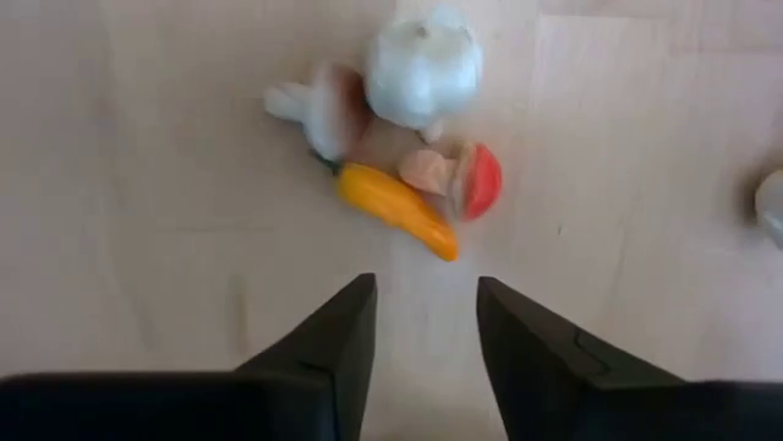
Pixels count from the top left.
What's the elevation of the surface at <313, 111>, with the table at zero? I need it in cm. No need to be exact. 2 cm
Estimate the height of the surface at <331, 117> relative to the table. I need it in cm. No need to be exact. 2 cm
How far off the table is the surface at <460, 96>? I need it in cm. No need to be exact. 3 cm
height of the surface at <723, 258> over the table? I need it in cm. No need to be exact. 0 cm
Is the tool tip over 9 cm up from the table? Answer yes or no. No
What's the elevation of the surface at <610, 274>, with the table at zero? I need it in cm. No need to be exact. 0 cm
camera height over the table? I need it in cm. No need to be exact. 14 cm
